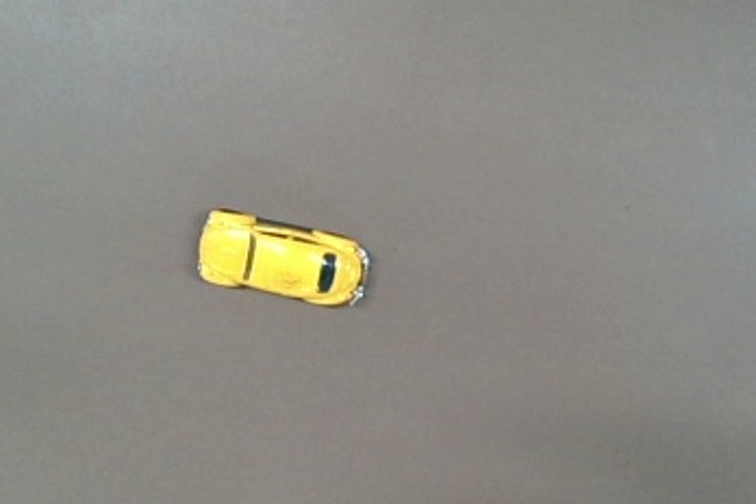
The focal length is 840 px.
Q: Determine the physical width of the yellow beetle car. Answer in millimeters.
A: Roughly 43 mm.
